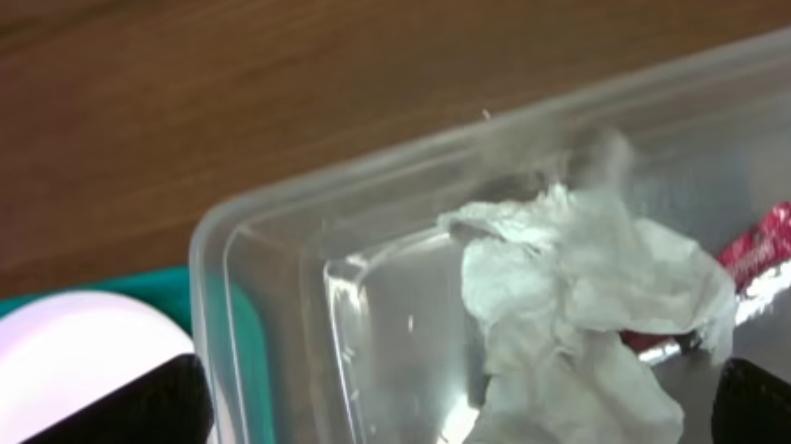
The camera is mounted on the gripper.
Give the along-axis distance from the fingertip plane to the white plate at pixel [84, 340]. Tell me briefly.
Around 16.6 cm to go.
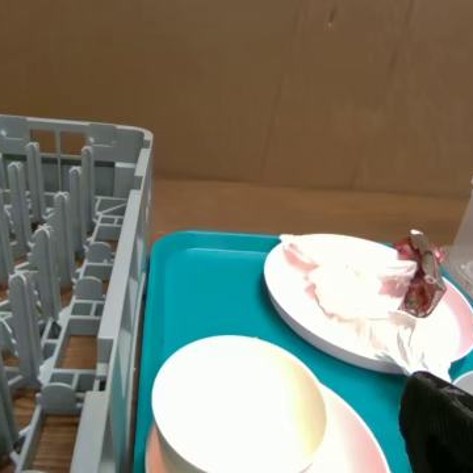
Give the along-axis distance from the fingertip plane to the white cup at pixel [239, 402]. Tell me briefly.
Around 6.6 cm to go.
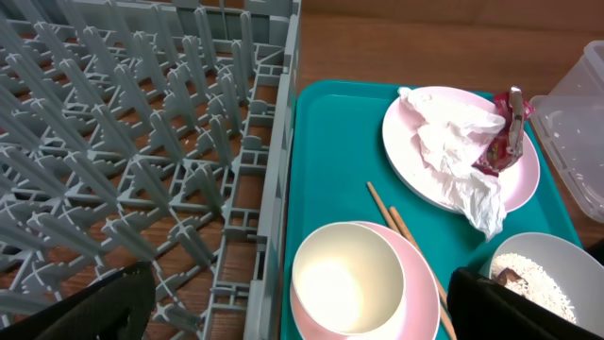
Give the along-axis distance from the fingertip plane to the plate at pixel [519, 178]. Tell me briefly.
Around 24.6 cm to go.
